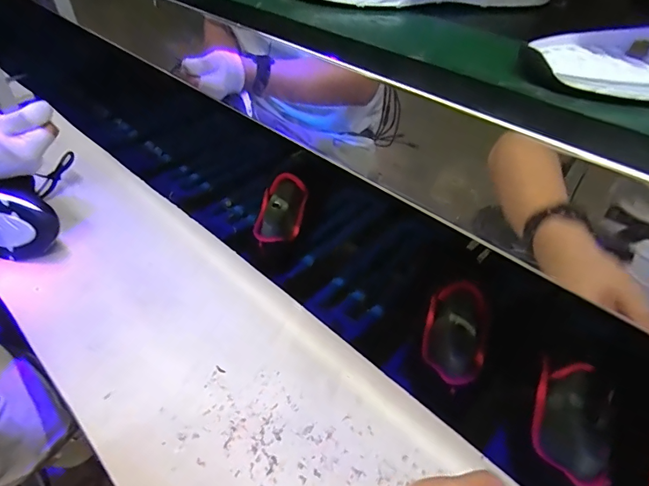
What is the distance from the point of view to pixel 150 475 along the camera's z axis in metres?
0.385

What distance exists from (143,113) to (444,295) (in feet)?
2.915

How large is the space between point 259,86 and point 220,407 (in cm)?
63.5

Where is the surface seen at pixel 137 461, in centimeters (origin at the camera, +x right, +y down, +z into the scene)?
(-17.8, 20.8, 39.3)

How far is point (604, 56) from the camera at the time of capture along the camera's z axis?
0.347 m

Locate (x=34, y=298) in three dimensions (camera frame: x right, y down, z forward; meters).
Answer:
(-0.379, 0.072, 0.529)

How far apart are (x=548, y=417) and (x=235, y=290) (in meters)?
0.372

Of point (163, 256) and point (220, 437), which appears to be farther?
point (163, 256)

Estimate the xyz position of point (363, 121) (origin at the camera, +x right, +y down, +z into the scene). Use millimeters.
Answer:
(105, -332, 1173)

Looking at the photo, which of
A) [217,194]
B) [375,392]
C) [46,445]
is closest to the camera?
[375,392]

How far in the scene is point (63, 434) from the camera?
2.061 ft

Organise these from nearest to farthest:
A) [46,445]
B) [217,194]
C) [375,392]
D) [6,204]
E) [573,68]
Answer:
[573,68]
[375,392]
[6,204]
[46,445]
[217,194]

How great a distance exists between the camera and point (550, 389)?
462 mm

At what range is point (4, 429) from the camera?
0.576 meters

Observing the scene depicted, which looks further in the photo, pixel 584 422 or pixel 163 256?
pixel 163 256

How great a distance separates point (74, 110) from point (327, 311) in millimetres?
810

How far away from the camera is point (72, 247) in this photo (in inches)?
22.60

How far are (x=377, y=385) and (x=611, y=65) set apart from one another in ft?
1.160

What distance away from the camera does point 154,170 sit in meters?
0.850

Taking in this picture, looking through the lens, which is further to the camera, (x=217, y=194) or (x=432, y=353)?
(x=217, y=194)

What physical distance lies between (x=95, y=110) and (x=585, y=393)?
42.89 inches

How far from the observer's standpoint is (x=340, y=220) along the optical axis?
786 millimetres

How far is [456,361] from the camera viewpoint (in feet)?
1.531
